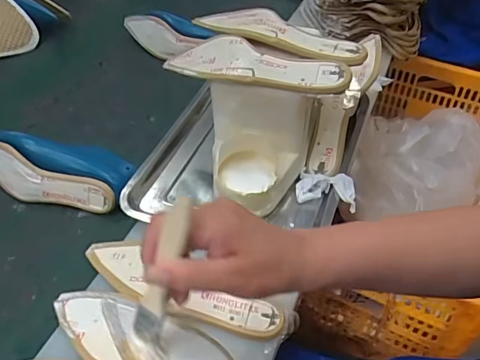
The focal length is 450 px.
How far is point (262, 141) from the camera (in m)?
0.550
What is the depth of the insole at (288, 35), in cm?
62.6
